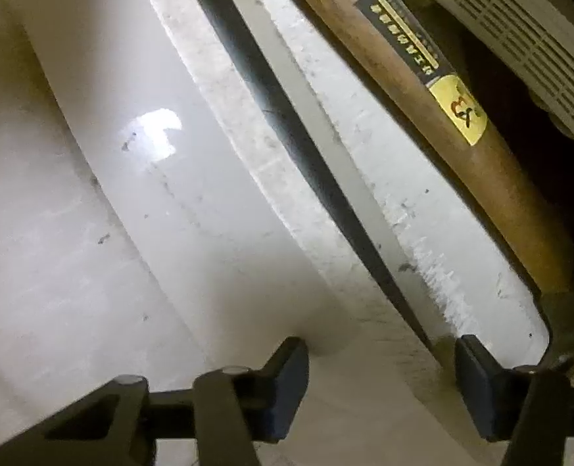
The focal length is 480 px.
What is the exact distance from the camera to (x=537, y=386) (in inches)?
3.12

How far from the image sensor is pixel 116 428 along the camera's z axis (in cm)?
7.4

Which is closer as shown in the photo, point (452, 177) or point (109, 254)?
point (452, 177)

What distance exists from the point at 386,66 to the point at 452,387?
10.2 centimetres

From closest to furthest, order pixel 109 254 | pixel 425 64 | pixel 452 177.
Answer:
pixel 425 64
pixel 452 177
pixel 109 254

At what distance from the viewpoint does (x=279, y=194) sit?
12.1 centimetres

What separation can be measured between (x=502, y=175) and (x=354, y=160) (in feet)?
0.187

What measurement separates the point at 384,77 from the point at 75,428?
0.446 ft

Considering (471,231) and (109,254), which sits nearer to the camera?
(471,231)

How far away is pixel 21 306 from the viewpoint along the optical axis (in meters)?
0.262

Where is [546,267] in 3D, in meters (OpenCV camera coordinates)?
(0.107, 0.014, 0.184)

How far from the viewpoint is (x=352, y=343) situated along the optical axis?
12.8 cm

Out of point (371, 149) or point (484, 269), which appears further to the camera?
point (484, 269)

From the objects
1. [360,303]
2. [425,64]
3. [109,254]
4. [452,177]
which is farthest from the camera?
[109,254]

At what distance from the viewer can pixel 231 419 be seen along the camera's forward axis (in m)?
0.078

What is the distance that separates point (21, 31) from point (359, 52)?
25.9 centimetres

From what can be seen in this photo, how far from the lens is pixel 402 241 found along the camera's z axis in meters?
0.164

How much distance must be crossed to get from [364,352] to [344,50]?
0.103 m

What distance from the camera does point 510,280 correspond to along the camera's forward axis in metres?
0.194

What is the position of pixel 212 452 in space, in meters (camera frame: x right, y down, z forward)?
(-0.012, 0.033, 0.068)

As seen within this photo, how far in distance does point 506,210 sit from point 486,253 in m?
0.023

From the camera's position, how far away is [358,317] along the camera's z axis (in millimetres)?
123

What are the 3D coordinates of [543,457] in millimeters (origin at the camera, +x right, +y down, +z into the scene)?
(35, 33, 58)
